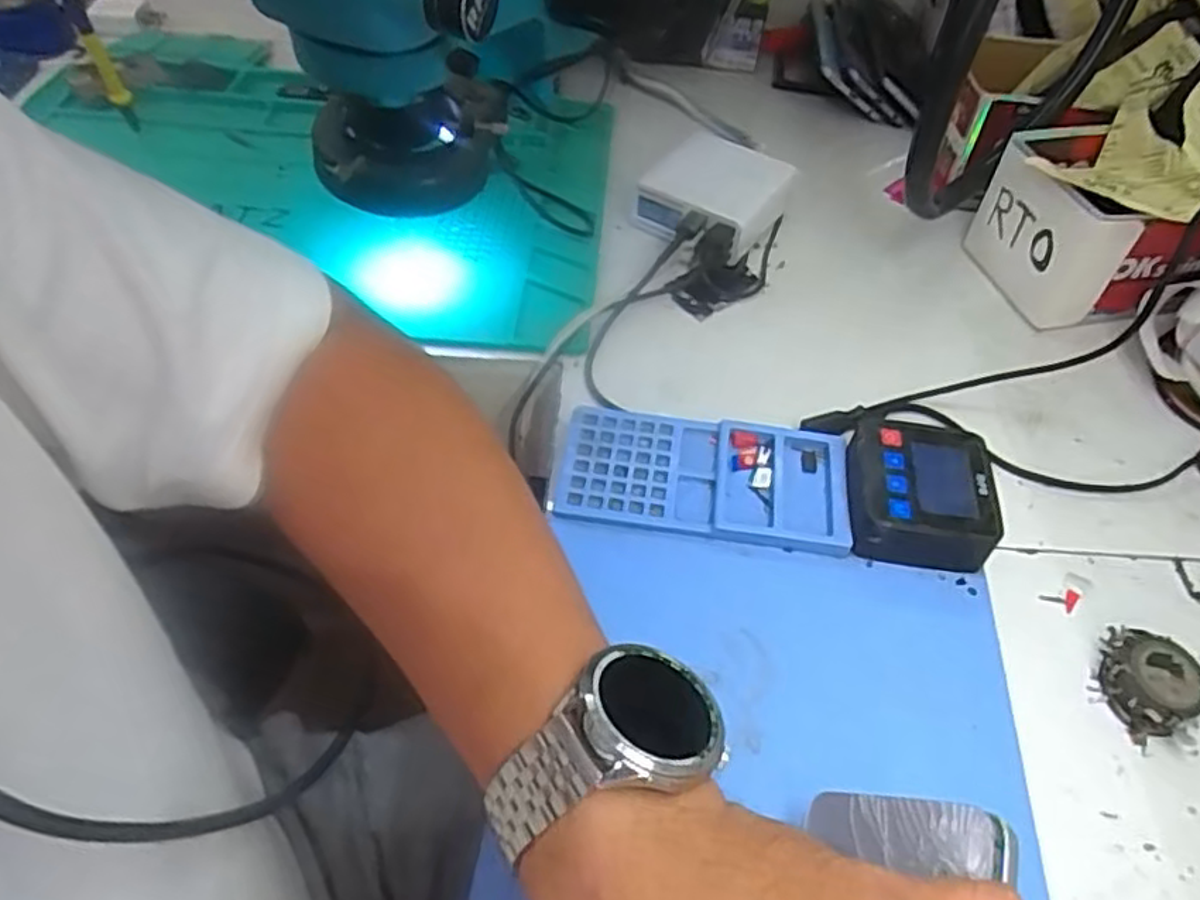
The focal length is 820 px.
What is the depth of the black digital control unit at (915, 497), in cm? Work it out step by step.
Edges: (847, 496), (997, 496)
Real span ≈ 7.8 cm
Apparent span = 997 − 847 = 150 px
Distance from the camera = focal length × real span / apparent span = 820 × 7.8 / 150 = 42.6 cm
